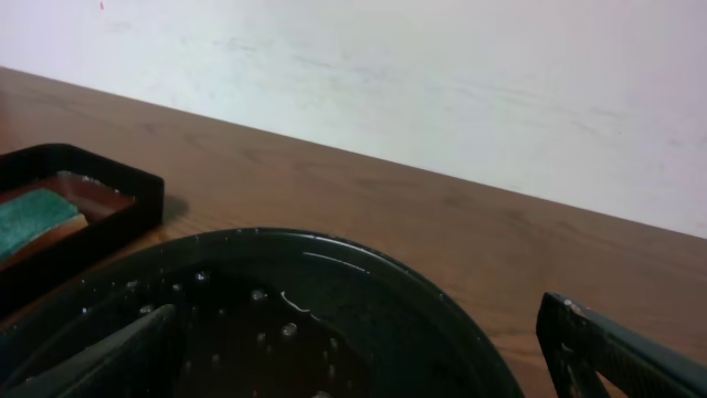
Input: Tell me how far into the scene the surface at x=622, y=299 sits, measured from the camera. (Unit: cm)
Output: About 40.0 centimeters
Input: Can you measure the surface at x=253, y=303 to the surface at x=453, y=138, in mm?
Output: About 433 millimeters
